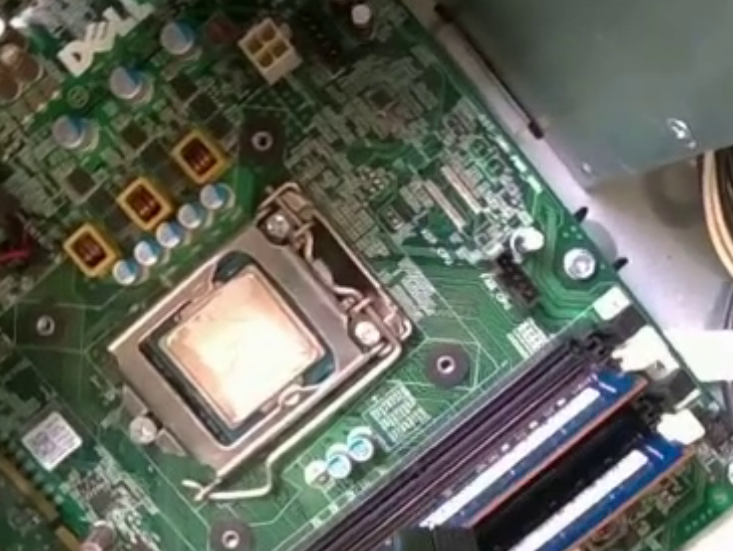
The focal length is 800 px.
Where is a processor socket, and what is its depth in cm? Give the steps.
Pixel: (282, 326)
Endpoints: (164, 440), (359, 259)
Apparent size = √((359 - 164)² + (440 - 259)²) = 266 px
True size ≈ 7.0 cm
Distance from the camera = focal length · true size / apparent size = 800 · 7.0 / 266 = 21.1 cm
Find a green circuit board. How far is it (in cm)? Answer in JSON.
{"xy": [376, 125], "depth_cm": 20.3}
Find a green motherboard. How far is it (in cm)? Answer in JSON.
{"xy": [229, 244], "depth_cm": 20.3}
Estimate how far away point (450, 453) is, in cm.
20.8
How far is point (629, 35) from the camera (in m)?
0.131
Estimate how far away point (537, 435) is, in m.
0.194
